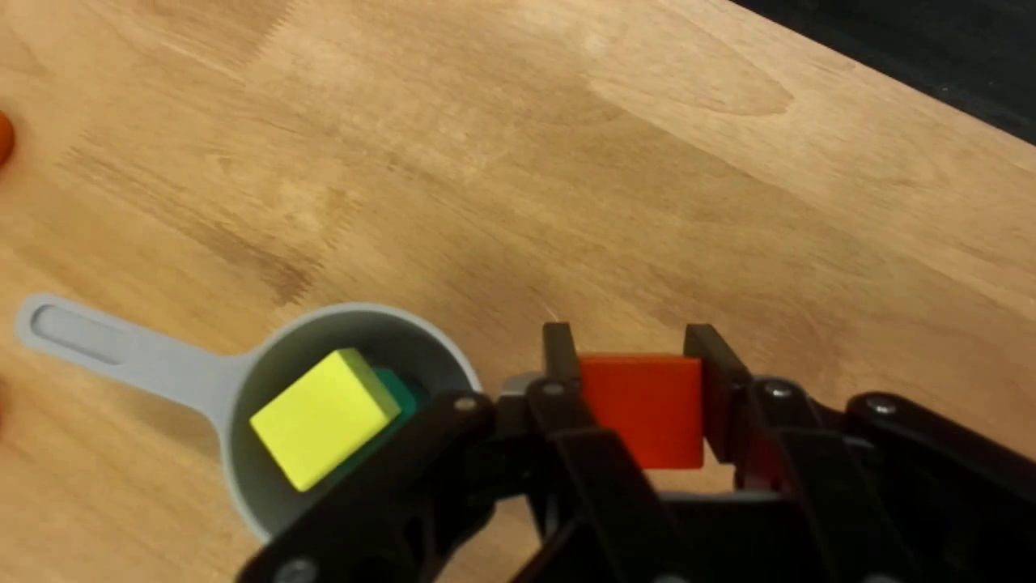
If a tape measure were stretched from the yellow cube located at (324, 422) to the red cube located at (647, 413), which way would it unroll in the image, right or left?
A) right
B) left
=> A
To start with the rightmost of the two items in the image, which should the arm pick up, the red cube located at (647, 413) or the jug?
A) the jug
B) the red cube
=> B
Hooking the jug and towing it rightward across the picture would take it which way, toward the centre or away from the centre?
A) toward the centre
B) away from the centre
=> A
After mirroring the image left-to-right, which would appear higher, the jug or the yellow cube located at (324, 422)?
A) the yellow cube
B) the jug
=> B
